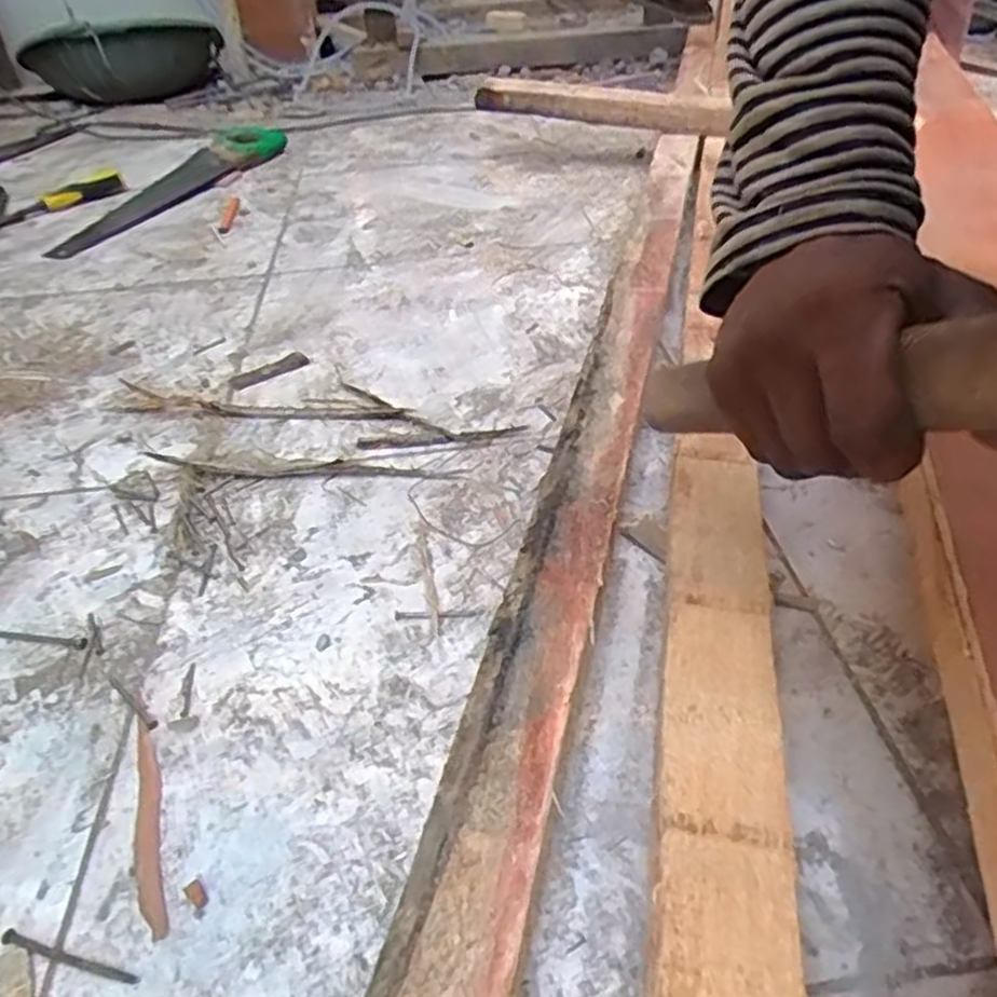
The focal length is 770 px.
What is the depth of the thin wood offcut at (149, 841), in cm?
37.6
